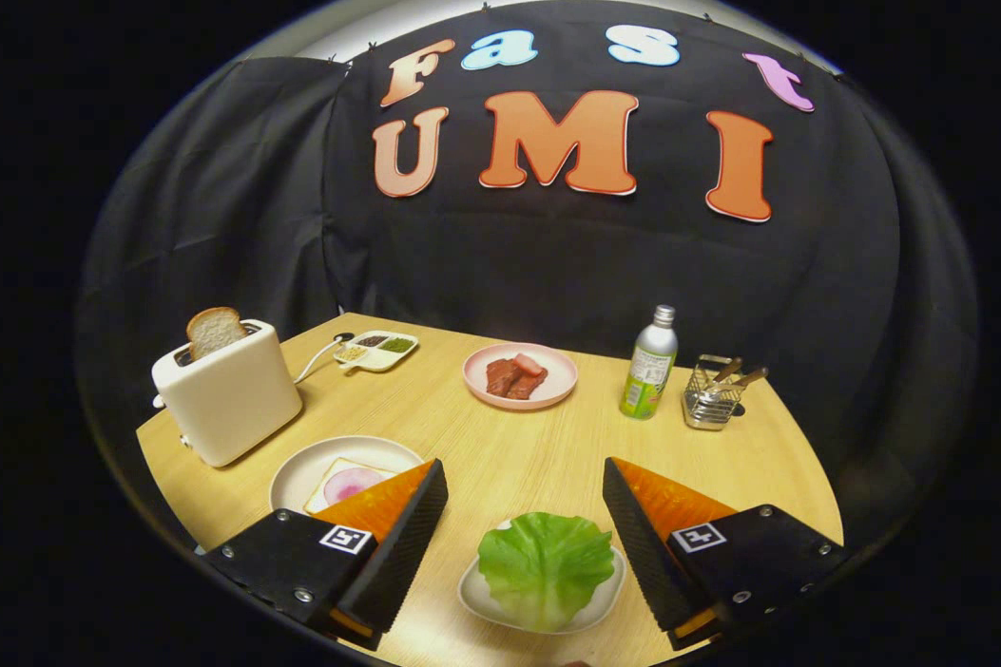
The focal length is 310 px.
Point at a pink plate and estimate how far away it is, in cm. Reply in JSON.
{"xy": [550, 393], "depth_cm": 47.4}
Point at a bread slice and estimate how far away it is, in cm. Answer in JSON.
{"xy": [322, 501], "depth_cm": 21.8}
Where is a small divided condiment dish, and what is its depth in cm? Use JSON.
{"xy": [377, 350], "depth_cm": 58.0}
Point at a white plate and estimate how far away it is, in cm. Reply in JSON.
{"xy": [324, 458], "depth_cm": 28.8}
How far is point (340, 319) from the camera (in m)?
0.78
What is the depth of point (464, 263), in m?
0.79
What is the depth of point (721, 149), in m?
0.44
